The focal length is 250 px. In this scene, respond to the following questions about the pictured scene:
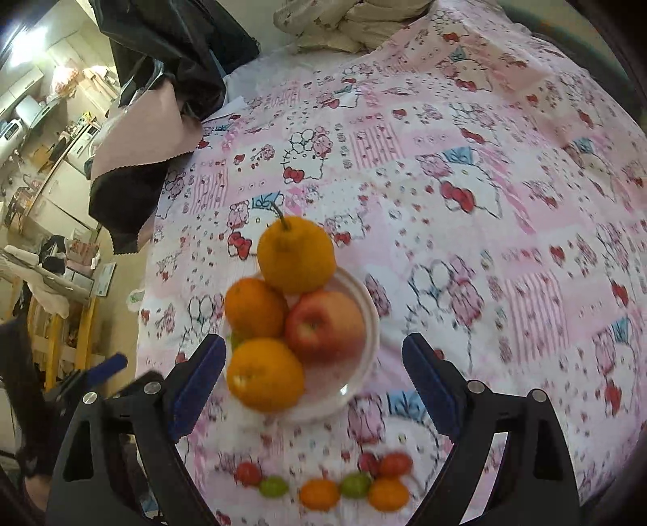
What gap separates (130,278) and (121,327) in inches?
12.26

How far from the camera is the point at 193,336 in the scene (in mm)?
340

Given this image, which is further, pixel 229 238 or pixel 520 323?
pixel 229 238

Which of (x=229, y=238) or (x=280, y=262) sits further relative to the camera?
(x=229, y=238)

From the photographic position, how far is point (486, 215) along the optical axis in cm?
26.4

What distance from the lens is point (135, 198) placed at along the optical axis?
0.420m

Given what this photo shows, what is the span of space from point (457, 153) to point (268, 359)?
1.272ft

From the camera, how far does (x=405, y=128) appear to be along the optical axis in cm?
36.6

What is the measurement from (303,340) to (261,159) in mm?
367

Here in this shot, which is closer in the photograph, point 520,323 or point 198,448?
point 520,323

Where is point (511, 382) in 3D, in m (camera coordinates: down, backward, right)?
(0.124, -0.186, 0.216)

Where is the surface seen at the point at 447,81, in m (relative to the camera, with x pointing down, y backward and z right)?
(-0.437, -0.394, 0.313)

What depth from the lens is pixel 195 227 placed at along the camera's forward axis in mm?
425

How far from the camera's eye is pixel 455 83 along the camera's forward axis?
383mm

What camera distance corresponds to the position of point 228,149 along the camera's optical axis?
48.8cm

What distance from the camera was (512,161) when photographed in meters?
0.276

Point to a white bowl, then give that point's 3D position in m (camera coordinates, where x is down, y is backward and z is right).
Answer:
[373, 323], at (0.059, -0.257, 0.065)

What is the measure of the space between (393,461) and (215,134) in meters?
0.733
